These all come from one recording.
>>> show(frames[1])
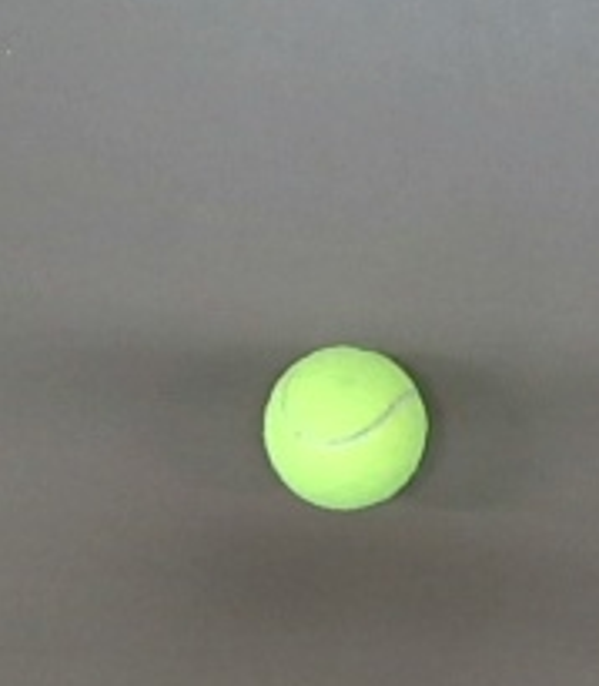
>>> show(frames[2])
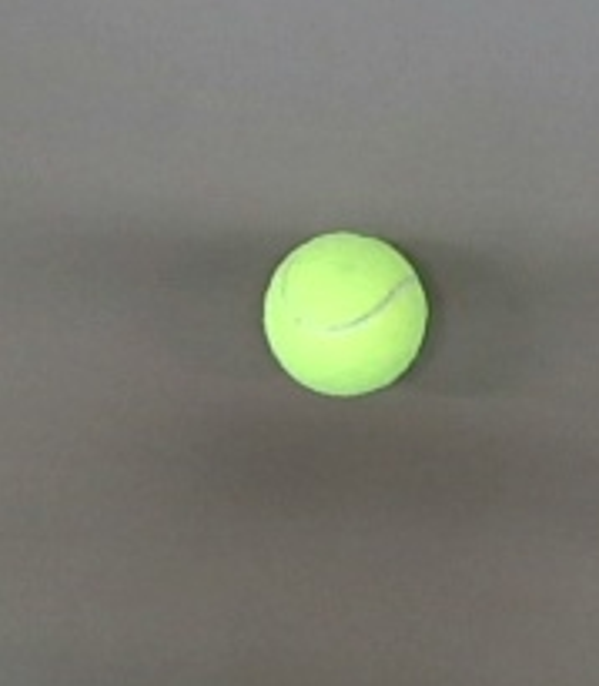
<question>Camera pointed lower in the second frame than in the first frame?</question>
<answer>Yes</answer>
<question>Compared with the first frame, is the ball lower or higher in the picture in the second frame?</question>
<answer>Higher</answer>
